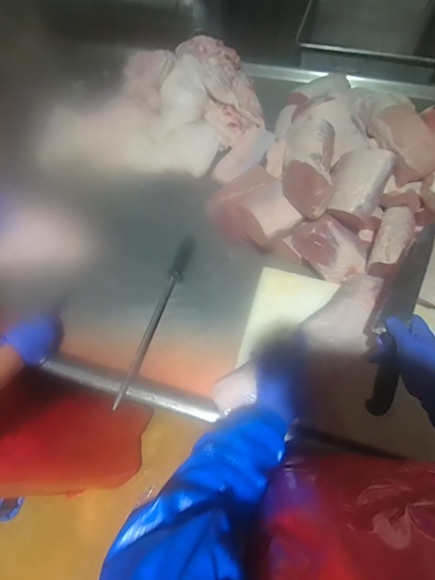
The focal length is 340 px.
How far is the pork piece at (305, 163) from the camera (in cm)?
68.7
